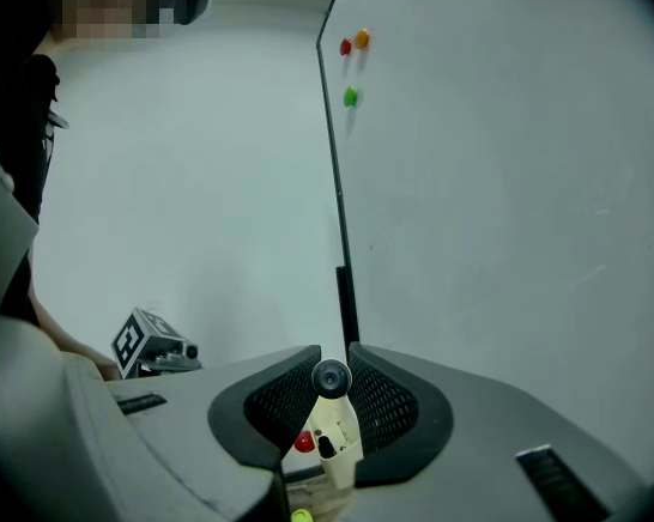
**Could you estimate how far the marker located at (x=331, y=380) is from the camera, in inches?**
About 3.5 inches from the camera.

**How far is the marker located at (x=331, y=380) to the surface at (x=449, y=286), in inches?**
Roughly 3.8 inches.

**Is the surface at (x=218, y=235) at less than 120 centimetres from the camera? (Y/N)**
Y

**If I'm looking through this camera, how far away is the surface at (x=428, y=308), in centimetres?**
12.9 centimetres from the camera.

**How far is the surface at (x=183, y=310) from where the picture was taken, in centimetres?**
Depth: 57.0 centimetres.

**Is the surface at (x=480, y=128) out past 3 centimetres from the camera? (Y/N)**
Y

